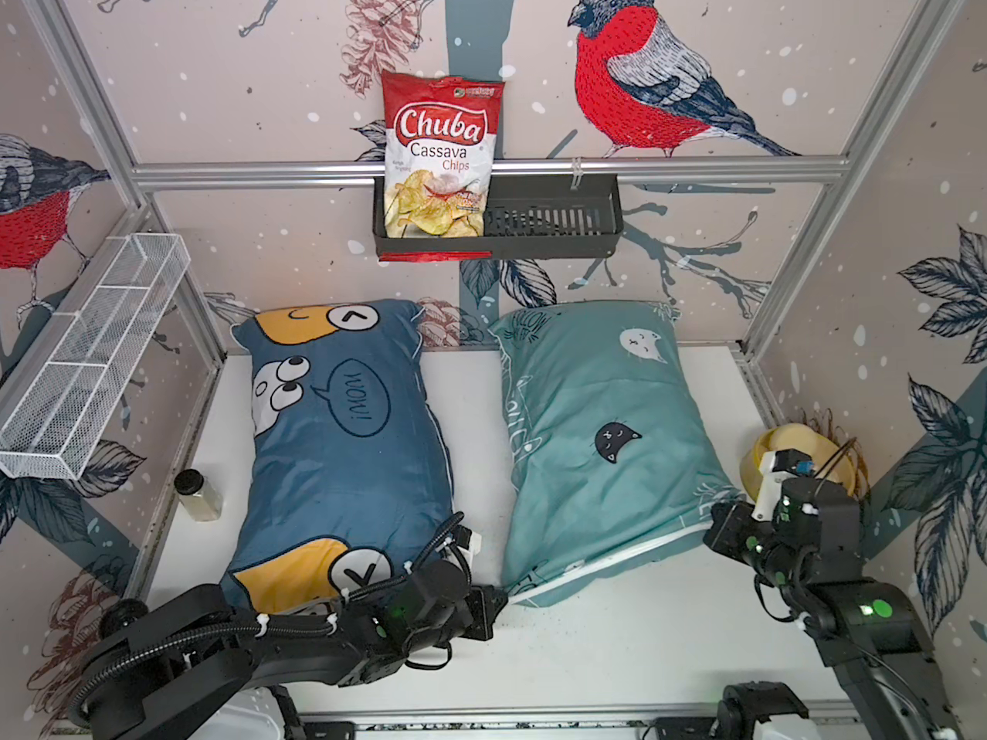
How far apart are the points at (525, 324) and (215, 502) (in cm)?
66.9
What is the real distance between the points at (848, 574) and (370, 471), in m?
0.616
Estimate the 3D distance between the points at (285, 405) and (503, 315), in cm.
51.4
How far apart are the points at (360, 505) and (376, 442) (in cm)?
10.7
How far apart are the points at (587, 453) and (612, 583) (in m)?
0.218
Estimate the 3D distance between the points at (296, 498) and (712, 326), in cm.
92.9
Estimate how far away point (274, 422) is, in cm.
94.2
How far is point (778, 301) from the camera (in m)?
1.160
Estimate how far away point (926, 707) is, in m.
0.448
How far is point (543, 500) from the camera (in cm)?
87.0
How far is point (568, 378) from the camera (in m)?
0.963
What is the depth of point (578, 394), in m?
0.932
